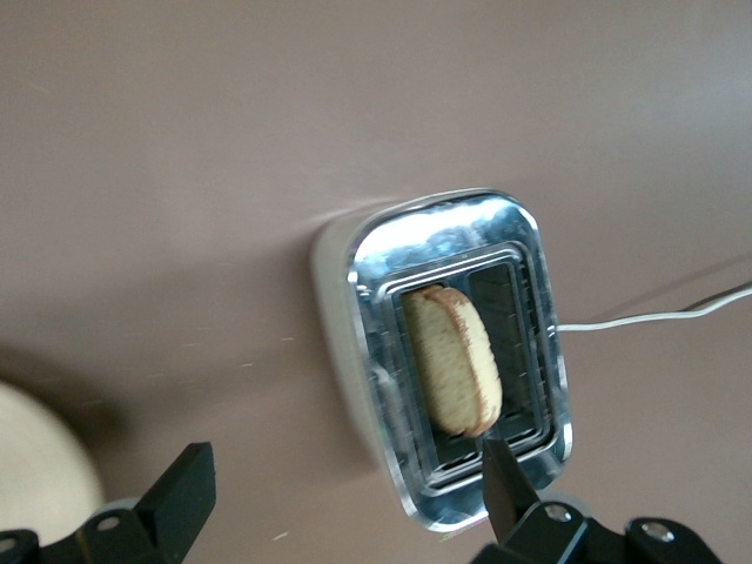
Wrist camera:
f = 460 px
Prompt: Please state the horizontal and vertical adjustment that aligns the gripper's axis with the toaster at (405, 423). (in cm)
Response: Right: 3.1 centimeters, then down: 5.5 centimeters.

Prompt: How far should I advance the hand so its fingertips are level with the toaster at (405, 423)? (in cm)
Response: 14.7 centimeters.

